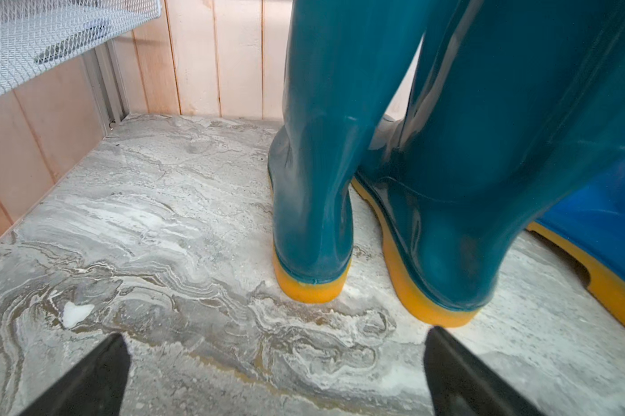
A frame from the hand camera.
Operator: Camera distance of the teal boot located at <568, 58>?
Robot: 4.5 inches
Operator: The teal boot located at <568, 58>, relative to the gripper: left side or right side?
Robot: right
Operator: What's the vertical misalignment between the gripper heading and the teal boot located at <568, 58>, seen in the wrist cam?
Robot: up 2.9 inches
